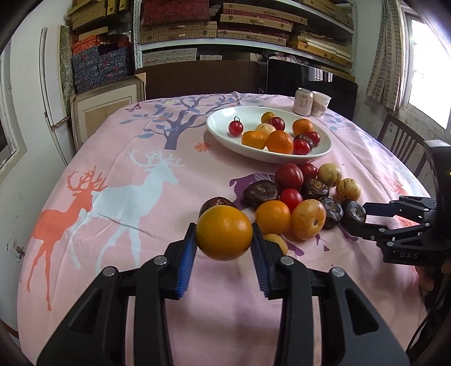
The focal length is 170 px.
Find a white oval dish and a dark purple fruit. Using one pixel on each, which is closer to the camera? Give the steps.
White oval dish: pixel (249, 115), depth ≈ 40.7 cm
Dark purple fruit: pixel (259, 192), depth ≈ 19.9 cm
Depths: 19.9 < 40.7
Closer: dark purple fruit
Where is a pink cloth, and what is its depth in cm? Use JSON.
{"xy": [223, 322], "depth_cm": 10.6}
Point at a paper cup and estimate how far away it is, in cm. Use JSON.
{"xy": [321, 100], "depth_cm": 46.5}
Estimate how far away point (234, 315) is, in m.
0.111
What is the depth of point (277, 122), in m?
0.326
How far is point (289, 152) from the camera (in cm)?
25.2
